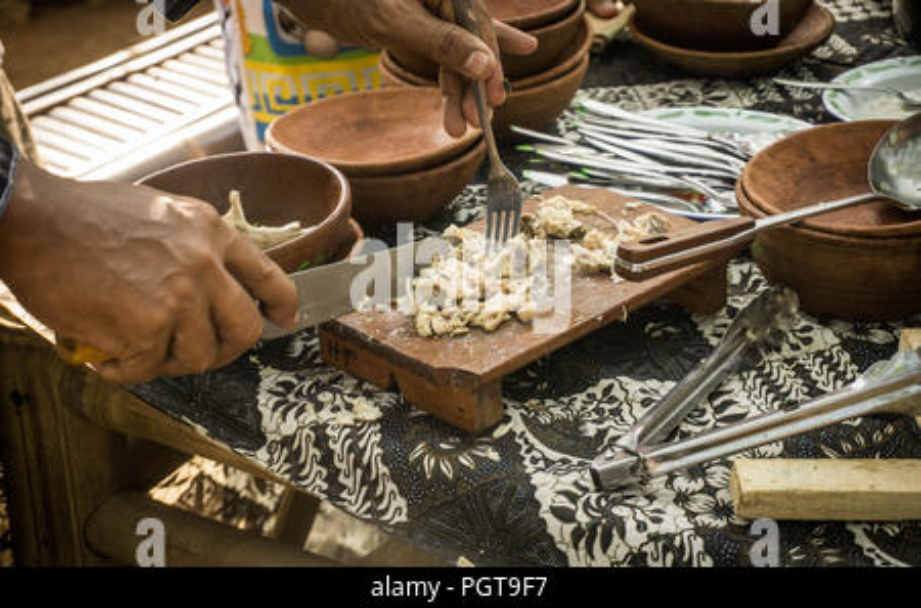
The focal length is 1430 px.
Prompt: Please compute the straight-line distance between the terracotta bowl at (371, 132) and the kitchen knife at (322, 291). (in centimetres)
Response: It comes to 30.1 centimetres.

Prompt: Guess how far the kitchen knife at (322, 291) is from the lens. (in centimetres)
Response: That's 104.6 centimetres.

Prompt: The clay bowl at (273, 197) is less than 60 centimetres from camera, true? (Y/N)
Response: N

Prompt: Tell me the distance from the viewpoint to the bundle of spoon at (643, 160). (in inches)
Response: It's about 51.6 inches away.

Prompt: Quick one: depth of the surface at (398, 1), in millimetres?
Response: The depth is 1243 millimetres.

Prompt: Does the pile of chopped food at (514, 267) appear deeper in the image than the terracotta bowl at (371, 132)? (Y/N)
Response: N

